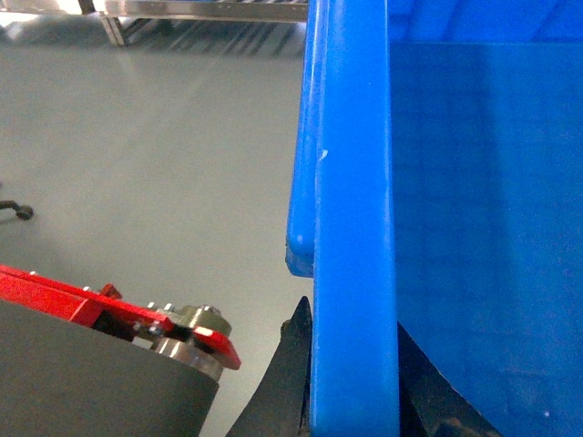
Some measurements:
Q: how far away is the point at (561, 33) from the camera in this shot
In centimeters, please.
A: 25.6 centimeters
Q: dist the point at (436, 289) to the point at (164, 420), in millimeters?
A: 268 millimeters
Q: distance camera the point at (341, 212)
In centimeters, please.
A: 6.9 centimeters
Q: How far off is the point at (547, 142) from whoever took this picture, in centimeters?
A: 25.0 centimeters
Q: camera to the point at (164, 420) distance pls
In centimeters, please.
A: 33.0 centimeters
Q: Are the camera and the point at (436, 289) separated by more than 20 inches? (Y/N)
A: N
